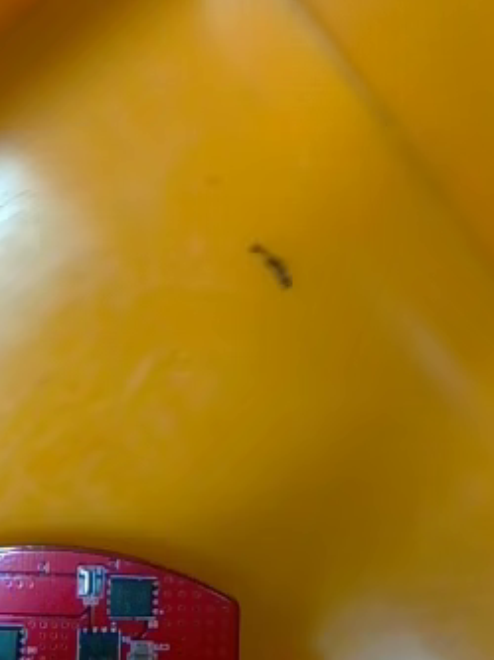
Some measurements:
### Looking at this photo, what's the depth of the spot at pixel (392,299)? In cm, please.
approx. 11.2 centimeters

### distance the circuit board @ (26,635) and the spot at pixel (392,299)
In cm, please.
approx. 7.0 centimeters

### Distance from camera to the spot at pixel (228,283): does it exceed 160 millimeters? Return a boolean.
false

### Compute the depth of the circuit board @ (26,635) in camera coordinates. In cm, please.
approx. 10.7 centimeters

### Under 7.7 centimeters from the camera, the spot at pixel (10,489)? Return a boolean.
false

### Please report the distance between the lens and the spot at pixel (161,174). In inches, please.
approx. 4.2 inches

